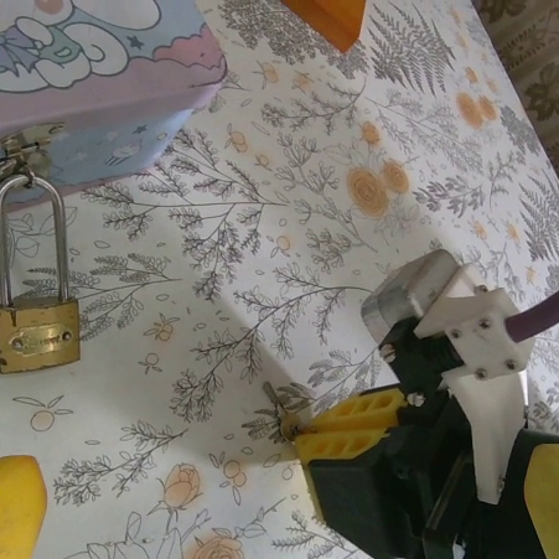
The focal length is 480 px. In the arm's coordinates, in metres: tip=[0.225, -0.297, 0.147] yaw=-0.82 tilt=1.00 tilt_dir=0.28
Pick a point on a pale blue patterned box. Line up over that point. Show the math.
Pale blue patterned box: at (36, 74)
Going straight down, the gripper lands at: (95, 489)
Offset right in the picture ≈ -0.055 m
Offset up in the picture ≈ 0.118 m
Picture right, in the arm's axes = (cos(yaw), sin(yaw)) = (cos(-0.82), sin(-0.82)) = (0.682, -0.731)
Picture up, in the arm's axes = (-sin(yaw), cos(yaw)) = (0.731, 0.682)
Move = offset right × picture right + offset up × picture up = -0.055 × (0.682, -0.731) + 0.118 × (0.731, 0.682) = (0.049, 0.121) m
Target = tip + move = (0.225, -0.297) + (0.049, 0.121) = (0.274, -0.176) m
Length of the move = √(0.049² + 0.121²) = 0.131 m
Lined up to begin with (within 0.02 m)? 0.131 ≥ 0.02, so no
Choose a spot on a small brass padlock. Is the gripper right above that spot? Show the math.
Small brass padlock: at (36, 336)
Going straight down, the gripper lands at: (95, 489)
Offset right in the picture ≈ -0.034 m
Offset up in the picture ≈ 0.053 m
Picture right, in the arm's axes = (cos(yaw), sin(yaw)) = (cos(-0.82), sin(-0.82)) = (0.682, -0.731)
Picture up, in the arm's axes = (-sin(yaw), cos(yaw)) = (0.731, 0.682)
Move = offset right × picture right + offset up × picture up = -0.034 × (0.682, -0.731) + 0.053 × (0.731, 0.682) = (0.016, 0.061) m
Target = tip + move = (0.225, -0.297) + (0.016, 0.061) = (0.241, -0.236) m
Length of the move = √(0.016² + 0.061²) = 0.063 m
Lined up (within 0.02 m)? 0.063 ≥ 0.02, so no
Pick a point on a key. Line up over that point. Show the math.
Key: at (283, 413)
Going straight down, the gripper lands at: (95, 489)
Offset right in the picture ≈ 0.091 m
Offset up in the picture ≈ 0.038 m
Picture right, in the arm's axes = (cos(yaw), sin(yaw)) = (cos(-0.82), sin(-0.82)) = (0.682, -0.731)
Picture up, in the arm's axes = (-sin(yaw), cos(yaw)) = (0.731, 0.682)
Move = offset right × picture right + offset up × picture up = 0.091 × (0.682, -0.731) + 0.038 × (0.731, 0.682) = (0.090, -0.041) m
Target = tip + move = (0.225, -0.297) + (0.090, -0.041) = (0.315, -0.338) m
Length of the move = √(0.090² + (-0.041)²) = 0.099 m
Lined up to begin with (within 0.02 m)? 0.099 ≥ 0.02, so no
